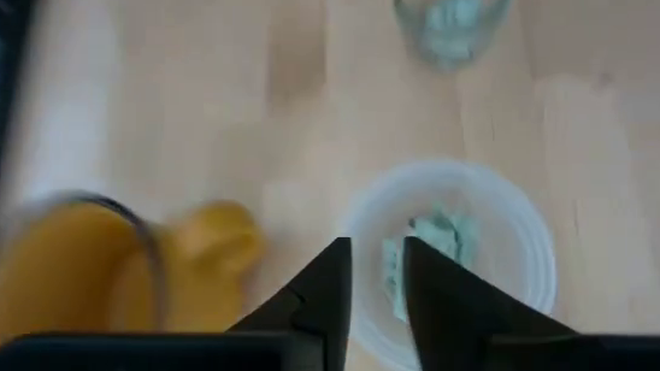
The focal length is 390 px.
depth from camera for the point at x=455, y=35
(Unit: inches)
9.5 in
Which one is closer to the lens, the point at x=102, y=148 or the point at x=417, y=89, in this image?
The point at x=417, y=89
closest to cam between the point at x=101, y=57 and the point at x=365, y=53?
The point at x=365, y=53
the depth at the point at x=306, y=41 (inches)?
11.9 in
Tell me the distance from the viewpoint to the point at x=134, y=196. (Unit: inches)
12.1 in
